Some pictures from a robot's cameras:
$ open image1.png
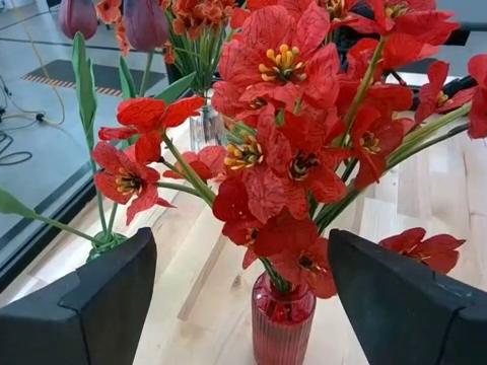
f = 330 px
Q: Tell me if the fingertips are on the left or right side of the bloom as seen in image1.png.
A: right
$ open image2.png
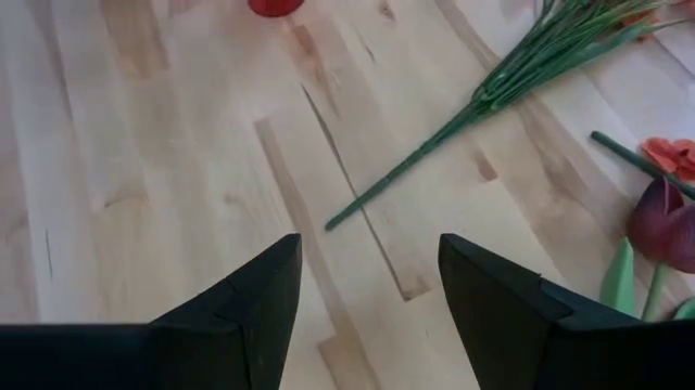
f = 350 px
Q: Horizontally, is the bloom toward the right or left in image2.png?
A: right
